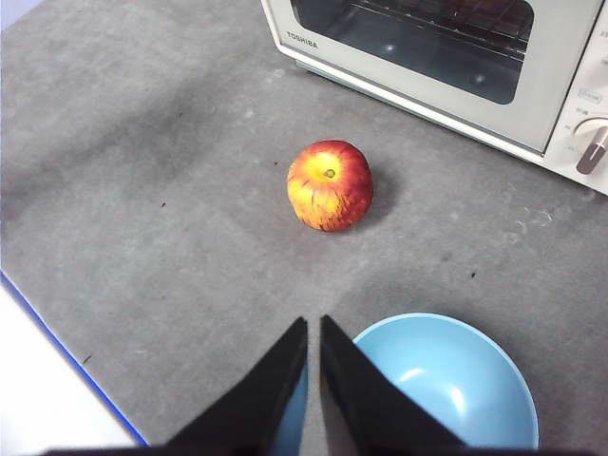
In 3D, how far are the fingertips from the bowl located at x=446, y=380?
21.9 centimetres.

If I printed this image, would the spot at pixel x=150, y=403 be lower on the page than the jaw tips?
Yes.

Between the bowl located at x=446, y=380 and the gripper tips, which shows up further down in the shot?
The bowl located at x=446, y=380 is further down in the shot.

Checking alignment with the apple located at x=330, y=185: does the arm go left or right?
It's right for the apple located at x=330, y=185.

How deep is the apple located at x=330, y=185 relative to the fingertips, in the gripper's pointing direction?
22.2 centimetres from the fingertips.

